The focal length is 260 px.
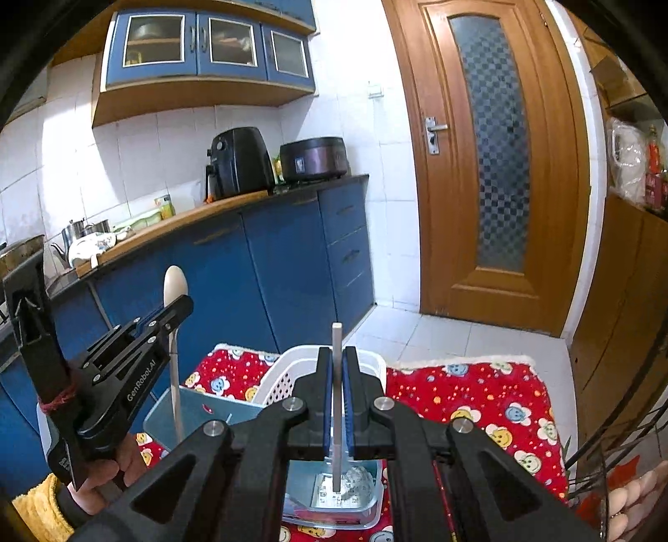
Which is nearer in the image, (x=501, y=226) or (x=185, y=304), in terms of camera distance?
(x=185, y=304)

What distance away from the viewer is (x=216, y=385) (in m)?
0.379

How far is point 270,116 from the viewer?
1258 mm

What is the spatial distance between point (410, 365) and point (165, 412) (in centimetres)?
31.1

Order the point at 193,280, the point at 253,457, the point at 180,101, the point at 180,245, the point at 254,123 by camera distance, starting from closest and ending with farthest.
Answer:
the point at 253,457, the point at 180,245, the point at 193,280, the point at 180,101, the point at 254,123

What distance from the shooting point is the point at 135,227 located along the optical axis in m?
0.708

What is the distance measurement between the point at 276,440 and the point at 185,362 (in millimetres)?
687

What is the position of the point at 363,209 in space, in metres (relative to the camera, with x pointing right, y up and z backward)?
(0.152, 0.425, -1.307)

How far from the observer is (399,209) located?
124.4 cm

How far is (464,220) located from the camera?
1.060 meters

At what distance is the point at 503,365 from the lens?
30.4cm

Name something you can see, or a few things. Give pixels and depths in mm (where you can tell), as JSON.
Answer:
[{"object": "flat metal utensil handle", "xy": [337, 338], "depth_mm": 128}, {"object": "clear container", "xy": [368, 506]}, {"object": "spoon", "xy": [174, 283], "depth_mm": 196}, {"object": "white perforated basket", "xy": [287, 375], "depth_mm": 309}, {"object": "blue plastic container", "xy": [216, 410], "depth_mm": 196}, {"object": "wooden door", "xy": [488, 166], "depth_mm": 886}]

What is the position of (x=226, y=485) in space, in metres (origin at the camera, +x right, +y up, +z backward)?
(-0.033, -0.060, -0.056)

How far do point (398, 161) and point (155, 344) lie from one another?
1263mm

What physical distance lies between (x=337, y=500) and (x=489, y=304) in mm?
1273

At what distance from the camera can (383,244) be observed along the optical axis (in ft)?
4.552

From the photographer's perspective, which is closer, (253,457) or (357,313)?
(253,457)

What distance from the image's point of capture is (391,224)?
130.9 cm
